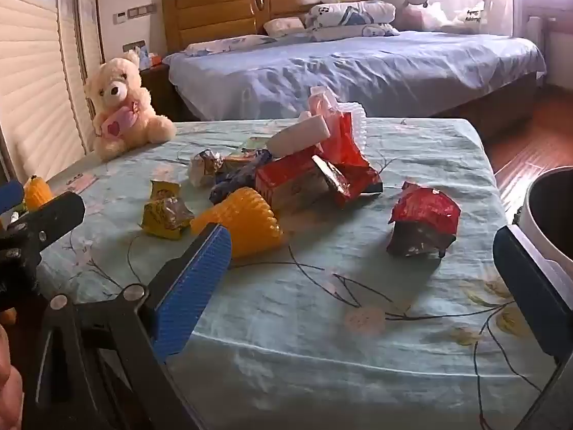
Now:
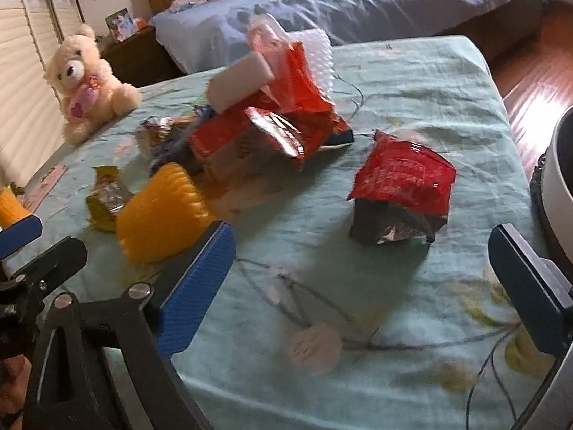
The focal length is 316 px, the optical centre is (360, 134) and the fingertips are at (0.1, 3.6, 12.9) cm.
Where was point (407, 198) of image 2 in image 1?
[432, 222]
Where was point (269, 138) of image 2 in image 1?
[329, 180]
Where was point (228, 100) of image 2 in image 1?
[295, 147]
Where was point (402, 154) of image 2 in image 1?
[427, 195]
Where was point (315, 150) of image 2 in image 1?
[358, 193]
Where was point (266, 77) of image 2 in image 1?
[326, 135]
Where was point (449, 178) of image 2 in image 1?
[457, 214]
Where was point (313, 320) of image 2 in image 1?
[362, 303]
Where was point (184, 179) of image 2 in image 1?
[262, 201]
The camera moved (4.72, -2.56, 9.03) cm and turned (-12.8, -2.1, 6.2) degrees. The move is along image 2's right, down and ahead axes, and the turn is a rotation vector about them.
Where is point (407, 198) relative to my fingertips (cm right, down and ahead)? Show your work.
Match in image 1: (432, 222)
Lens distortion: too large to triangulate
Estimated depth ≈ 16.2 cm
Right of the camera = (x - centre x) · depth / focal length = (407 - 360) · 16.2 / 316 = 2.4 cm
Down from the camera = (y - centre y) · depth / focal length = (198 - 134) · 16.2 / 316 = 3.3 cm
From the fingertips = (right, down, depth) - fingertips = (2.4, 3.3, 16.2) - (0.1, 3.6, 12.9) = (2.3, -0.3, 3.3) cm
Between the fingers? no
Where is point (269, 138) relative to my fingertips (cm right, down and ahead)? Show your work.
Match in image 1: (329, 180)
Lens distortion: small
With the camera's turn undone = (329, 180) rotated by (12.8, 2.1, -6.2) degrees = (342, 112)
Disparity in x = 342 - 269 = 73 px
Pixels from centre = 342 - 360 = -18 px
Depth = (focal length · move right - pixels from centre · move ahead) / disparity = (316 · 4.72 - (-18) · 9.03) / 73 = (1491.52 - (-162.54)) / 73 = 1654.06 / 73 = 22.7 cm
Right of the camera ≈ -6.7 cm
Down from the camera ≈ 0.3 cm
From the fingertips = (right, down, depth) - fingertips = (-6.7, 0.3, 22.7) - (0.1, 3.6, 12.9) = (-6.8, -3.3, 9.8) cm
Between the fingers? no
